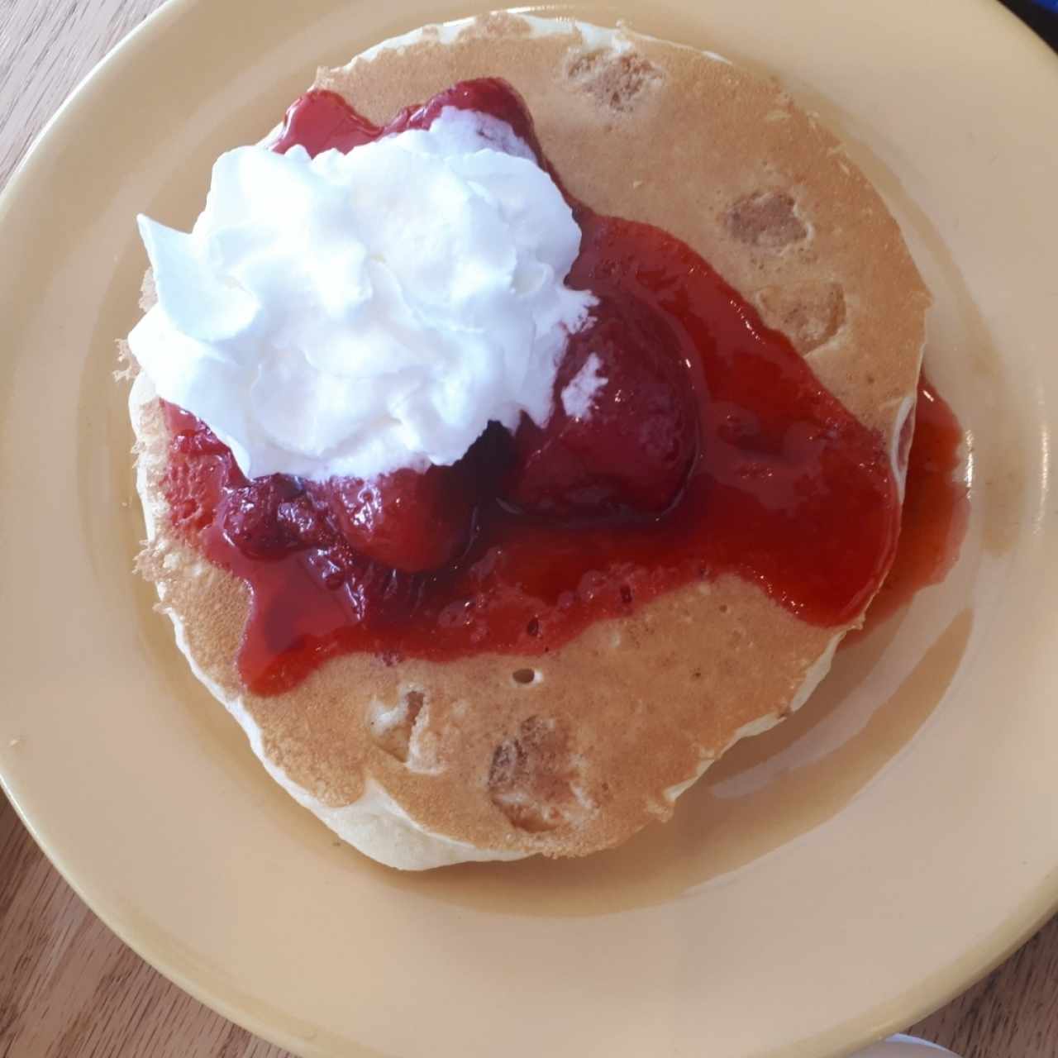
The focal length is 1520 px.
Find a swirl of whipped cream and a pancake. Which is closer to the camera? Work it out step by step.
Swirl of whipped cream: pixel (364, 301), depth ≈ 23.7 cm
Pancake: pixel (669, 649), depth ≈ 26.6 cm
Compare the depths: 23.7 < 26.6
Closer: swirl of whipped cream
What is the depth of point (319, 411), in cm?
24.5
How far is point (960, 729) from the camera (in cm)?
27.6
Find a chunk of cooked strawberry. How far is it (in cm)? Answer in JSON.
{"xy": [609, 422], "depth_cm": 24.6}
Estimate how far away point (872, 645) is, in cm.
28.8
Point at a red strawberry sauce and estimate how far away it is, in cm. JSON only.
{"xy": [555, 545], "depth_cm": 26.4}
